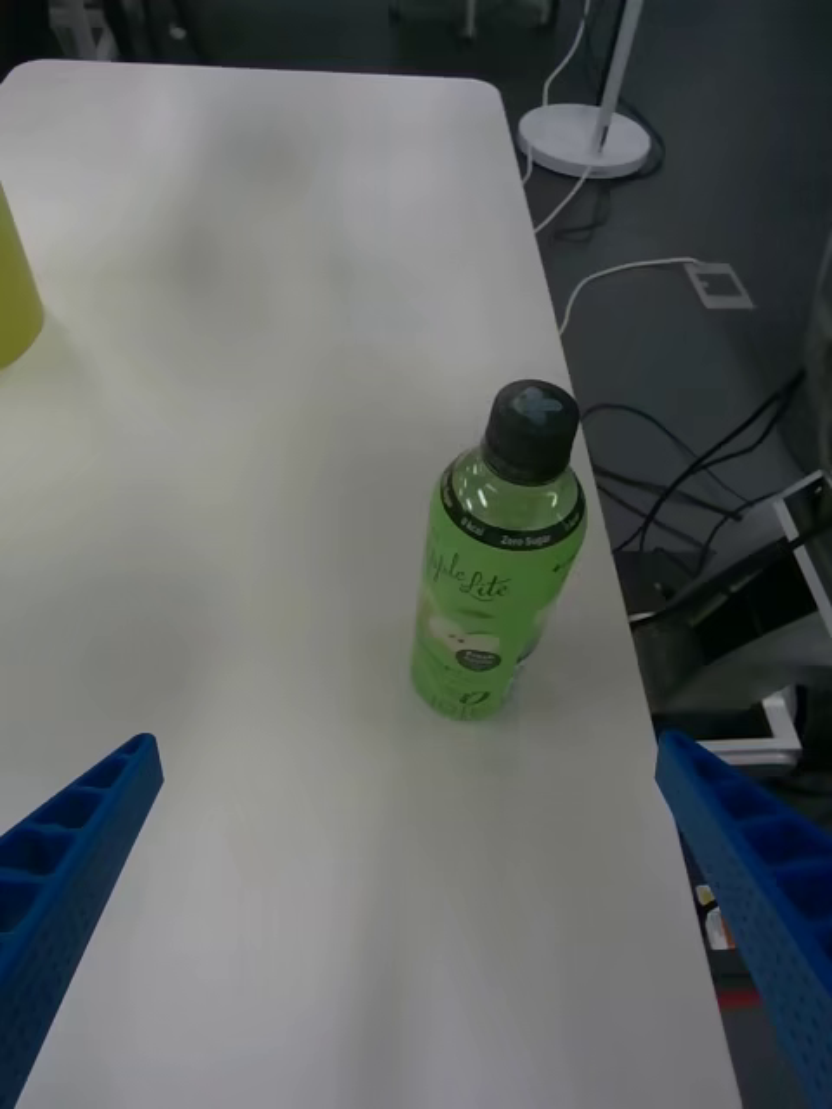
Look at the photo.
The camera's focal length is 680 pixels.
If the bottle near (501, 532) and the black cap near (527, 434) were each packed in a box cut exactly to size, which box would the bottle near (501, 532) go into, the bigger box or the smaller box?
the bigger box
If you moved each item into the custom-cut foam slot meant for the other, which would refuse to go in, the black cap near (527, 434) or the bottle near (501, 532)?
the bottle
